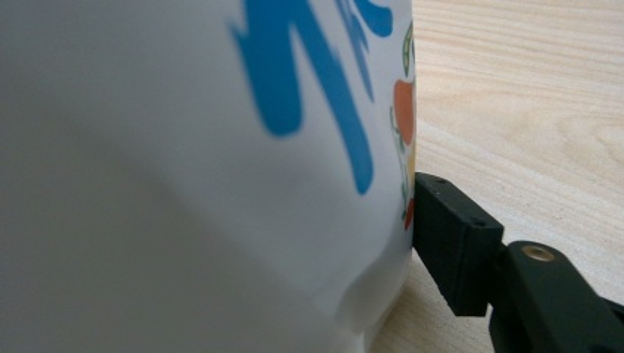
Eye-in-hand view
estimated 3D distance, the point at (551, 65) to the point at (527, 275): 14.2 centimetres.
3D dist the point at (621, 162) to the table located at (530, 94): 4.6 centimetres.
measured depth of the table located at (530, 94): 15.0 centimetres.
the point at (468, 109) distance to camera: 15.4 centimetres.
